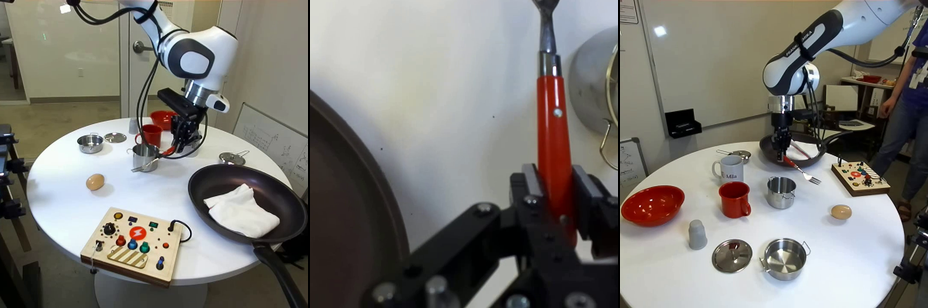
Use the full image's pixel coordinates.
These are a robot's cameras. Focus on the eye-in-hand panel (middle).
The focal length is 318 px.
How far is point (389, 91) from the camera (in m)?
0.241
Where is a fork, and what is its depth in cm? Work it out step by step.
Position in the image: (551, 121)
Edges: (537, 121), (567, 119)
Apparent span = √((567 - 537)² + (121 - 119)²) = 30 px
Actual span ≈ 1.6 cm
Depth = focal length × actual span / apparent span = 318 × 1.6 / 30 = 17.0 cm
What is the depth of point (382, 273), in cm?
24.6
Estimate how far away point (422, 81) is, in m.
0.243
